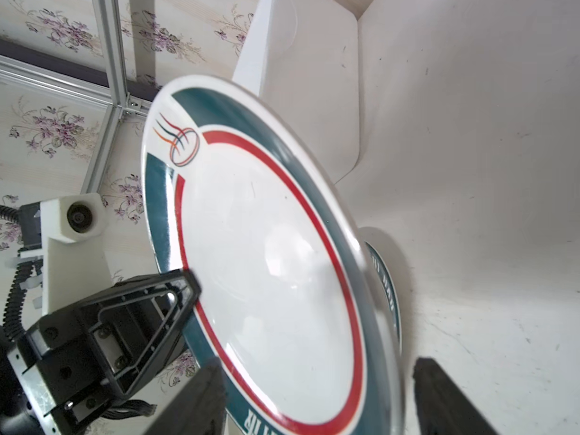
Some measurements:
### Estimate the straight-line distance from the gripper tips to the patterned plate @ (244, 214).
Approx. 7.5 centimeters

